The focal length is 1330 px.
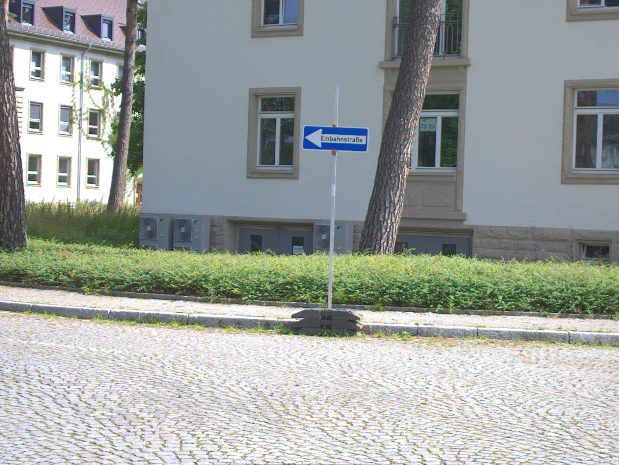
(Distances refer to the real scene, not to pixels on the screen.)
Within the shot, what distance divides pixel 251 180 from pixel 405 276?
15.9 meters

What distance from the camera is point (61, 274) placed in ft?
64.0

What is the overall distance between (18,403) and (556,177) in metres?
21.2

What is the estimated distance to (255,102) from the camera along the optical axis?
33672mm

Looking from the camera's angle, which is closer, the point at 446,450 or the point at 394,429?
the point at 446,450

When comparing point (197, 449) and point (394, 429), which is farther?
point (394, 429)

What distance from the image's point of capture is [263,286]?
18.2 meters

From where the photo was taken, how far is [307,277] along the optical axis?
59.8ft

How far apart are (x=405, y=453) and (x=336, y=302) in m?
9.87

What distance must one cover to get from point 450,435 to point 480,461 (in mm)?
1018

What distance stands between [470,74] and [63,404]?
869 inches

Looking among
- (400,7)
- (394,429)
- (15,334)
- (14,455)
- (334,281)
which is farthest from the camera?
(400,7)

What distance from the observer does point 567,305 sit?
708 inches

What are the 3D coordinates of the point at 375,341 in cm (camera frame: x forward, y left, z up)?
(1531, -76, -125)

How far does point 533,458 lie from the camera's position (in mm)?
8017

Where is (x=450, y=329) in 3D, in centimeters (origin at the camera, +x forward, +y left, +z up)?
(1606, -171, -117)

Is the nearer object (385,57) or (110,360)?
(110,360)

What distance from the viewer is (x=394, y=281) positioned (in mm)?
18123

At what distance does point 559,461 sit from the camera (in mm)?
7912

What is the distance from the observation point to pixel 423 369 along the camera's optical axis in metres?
12.5

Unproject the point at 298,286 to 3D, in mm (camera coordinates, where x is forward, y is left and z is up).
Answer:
(18180, 157, -731)

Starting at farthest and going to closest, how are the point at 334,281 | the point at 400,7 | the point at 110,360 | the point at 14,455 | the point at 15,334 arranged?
the point at 400,7
the point at 334,281
the point at 15,334
the point at 110,360
the point at 14,455

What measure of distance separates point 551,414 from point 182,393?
281 centimetres
